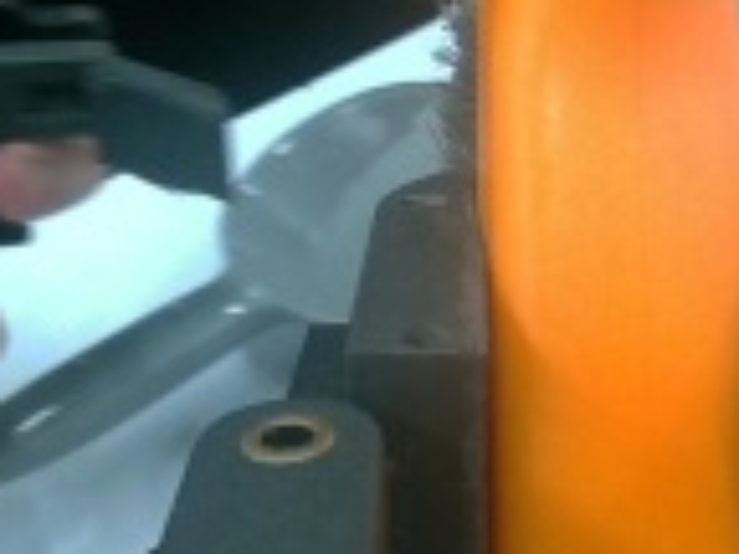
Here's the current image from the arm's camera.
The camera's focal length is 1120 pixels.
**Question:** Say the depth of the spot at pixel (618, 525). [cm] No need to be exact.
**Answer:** Approximately 8cm.

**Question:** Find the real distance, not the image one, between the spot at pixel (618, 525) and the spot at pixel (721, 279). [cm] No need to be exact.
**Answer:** My estimate is 2cm.

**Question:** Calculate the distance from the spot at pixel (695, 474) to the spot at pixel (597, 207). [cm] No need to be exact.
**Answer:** Roughly 2cm in a straight line.

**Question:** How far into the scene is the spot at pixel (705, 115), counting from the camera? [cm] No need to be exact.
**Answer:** Its depth is about 7cm.

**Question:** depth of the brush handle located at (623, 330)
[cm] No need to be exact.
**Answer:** About 7cm.

